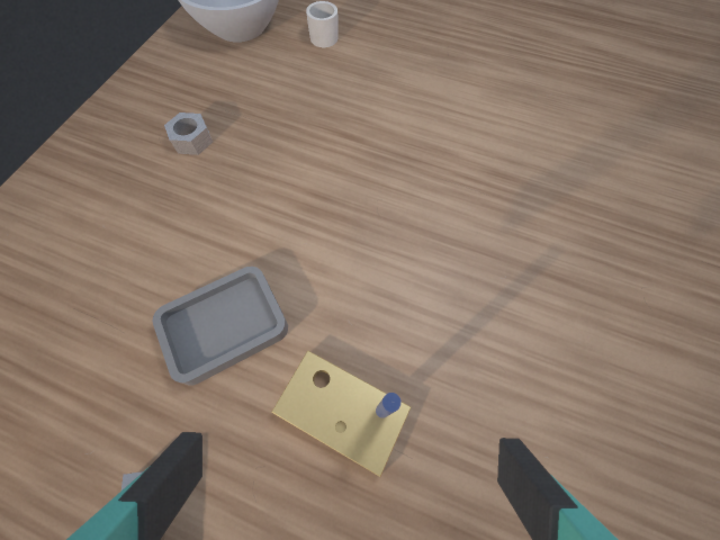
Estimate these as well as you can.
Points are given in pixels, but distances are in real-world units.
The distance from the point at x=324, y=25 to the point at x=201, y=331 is 319 millimetres.
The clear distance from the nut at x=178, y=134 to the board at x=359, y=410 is 206 millimetres.
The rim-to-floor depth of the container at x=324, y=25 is 24 millimetres.
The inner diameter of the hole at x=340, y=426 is 7 millimetres.
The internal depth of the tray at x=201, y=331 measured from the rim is 8 millimetres.
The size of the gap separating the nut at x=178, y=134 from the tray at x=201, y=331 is 131 millimetres.
